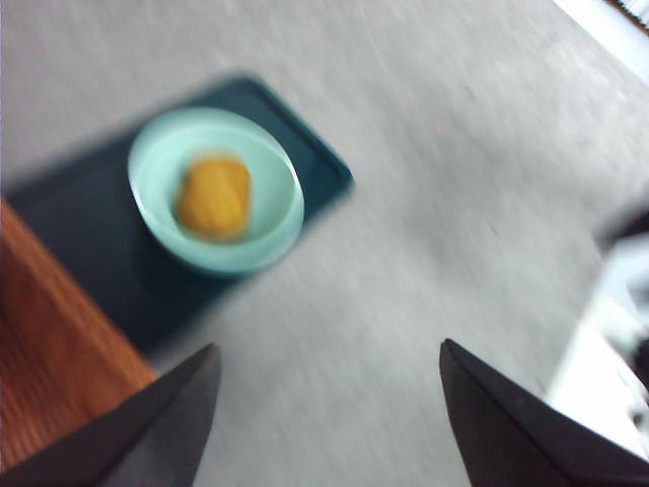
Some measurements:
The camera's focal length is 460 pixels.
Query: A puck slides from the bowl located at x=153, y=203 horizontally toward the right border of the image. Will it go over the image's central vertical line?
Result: yes
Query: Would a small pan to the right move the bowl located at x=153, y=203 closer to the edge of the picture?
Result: yes
